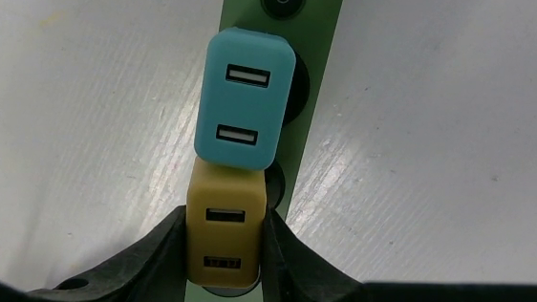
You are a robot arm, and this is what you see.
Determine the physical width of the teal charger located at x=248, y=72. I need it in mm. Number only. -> 25
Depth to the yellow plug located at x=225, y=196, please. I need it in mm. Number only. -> 126
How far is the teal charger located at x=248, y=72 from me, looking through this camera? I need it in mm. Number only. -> 109
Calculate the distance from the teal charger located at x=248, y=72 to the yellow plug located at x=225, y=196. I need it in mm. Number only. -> 41
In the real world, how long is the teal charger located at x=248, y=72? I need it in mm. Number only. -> 41
